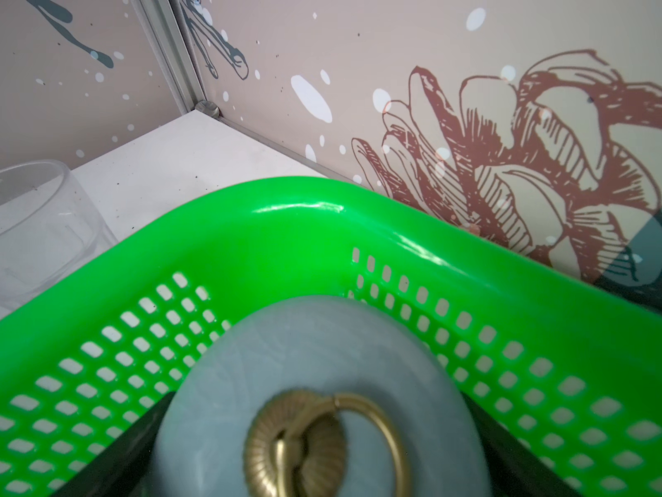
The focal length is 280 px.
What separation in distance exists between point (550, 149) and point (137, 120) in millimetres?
499

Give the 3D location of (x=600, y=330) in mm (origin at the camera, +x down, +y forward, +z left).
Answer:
(19, 73, -65)

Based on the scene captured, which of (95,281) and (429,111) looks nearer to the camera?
(95,281)

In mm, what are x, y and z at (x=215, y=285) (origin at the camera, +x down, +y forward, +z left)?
(15, 117, 50)

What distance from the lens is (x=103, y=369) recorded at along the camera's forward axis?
0.10m

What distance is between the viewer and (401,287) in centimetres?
10.3

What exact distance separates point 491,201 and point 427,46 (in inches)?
4.43

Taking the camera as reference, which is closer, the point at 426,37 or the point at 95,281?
the point at 95,281

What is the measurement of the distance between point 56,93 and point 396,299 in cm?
48.0

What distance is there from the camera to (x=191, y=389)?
0.216 feet

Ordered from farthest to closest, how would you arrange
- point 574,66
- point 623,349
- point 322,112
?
point 322,112 > point 574,66 > point 623,349

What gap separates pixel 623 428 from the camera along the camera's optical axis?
7.7 centimetres

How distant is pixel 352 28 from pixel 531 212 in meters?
0.19

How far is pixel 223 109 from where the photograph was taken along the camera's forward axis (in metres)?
0.42

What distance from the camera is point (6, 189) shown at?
0.16 metres

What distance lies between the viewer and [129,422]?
0.361ft

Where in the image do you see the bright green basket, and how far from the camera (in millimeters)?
[301, 215], 112 millimeters

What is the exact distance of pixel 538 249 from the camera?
0.694 feet

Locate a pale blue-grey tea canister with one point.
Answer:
[301, 344]
